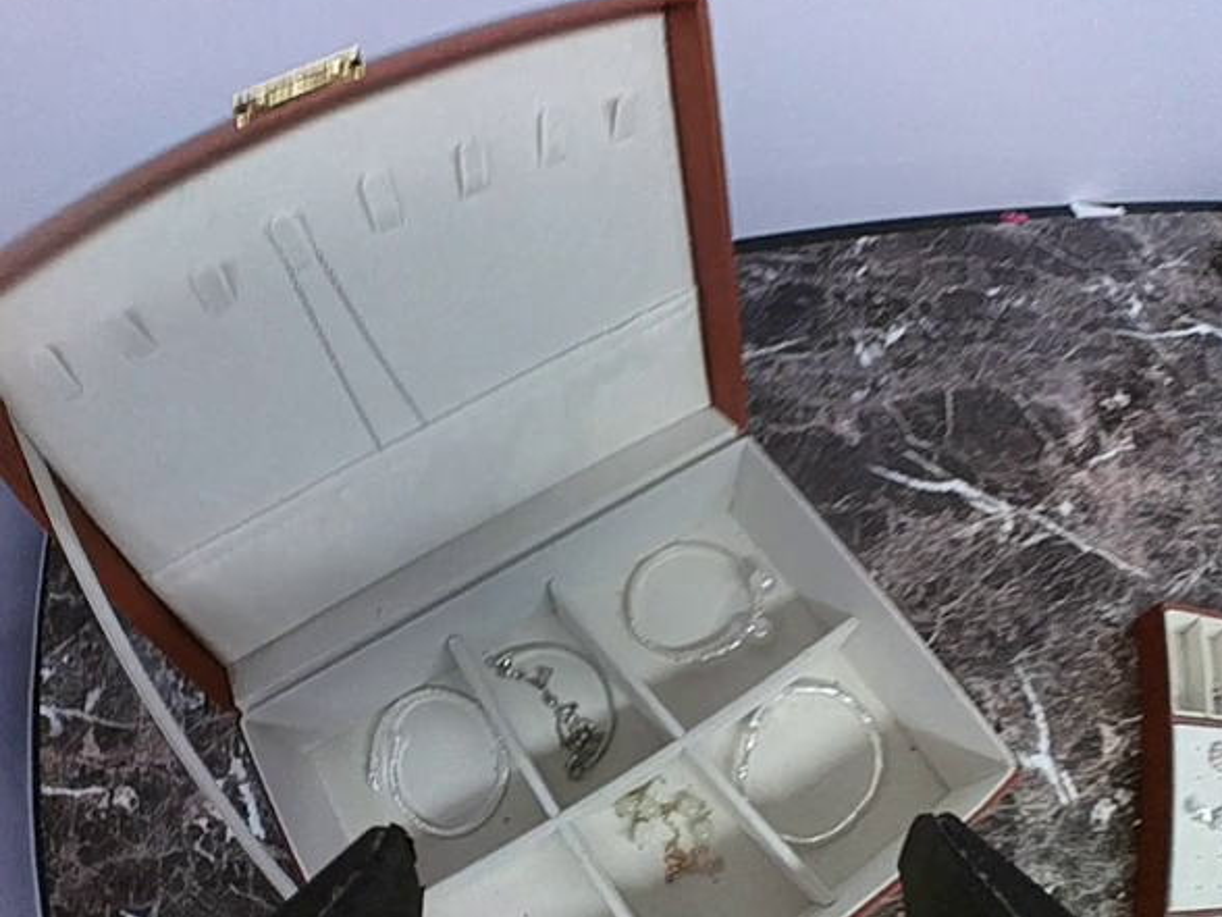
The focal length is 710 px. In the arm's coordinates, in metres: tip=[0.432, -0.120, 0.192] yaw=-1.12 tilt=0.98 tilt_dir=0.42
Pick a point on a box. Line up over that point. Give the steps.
Box: at (370, 375)
Where the gripper would land: (643, 880)
Gap right in the image ~ -0.084 m
Gap up in the image ~ 0.133 m
Image right, in the arm's axes = (cos(yaw), sin(yaw)) = (cos(-1.12), sin(-1.12)) = (0.436, -0.900)
Image up, in the arm's axes = (-sin(yaw), cos(yaw)) = (0.900, 0.436)
Move = gap right * image right + gap up * image up = -0.084 * (0.436, -0.900) + 0.133 * (0.900, 0.436) = (0.083, 0.134) m
Target = tip + move = (0.432, -0.120) + (0.083, 0.134) = (0.515, 0.014) m
Distance to move = sqrt(0.083**2 + 0.134**2) = 0.158 m
Lined up already (within 0.02 m)? 0.158 >= 0.02, so no
